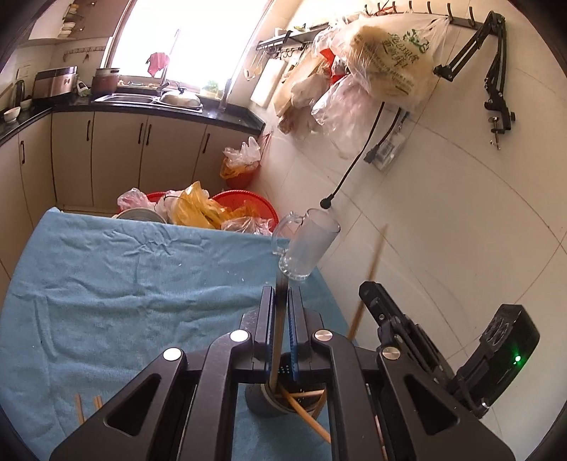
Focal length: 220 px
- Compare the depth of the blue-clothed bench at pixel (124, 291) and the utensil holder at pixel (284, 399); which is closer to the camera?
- Of the blue-clothed bench at pixel (124, 291) and the utensil holder at pixel (284, 399), the shallower in depth is the utensil holder.
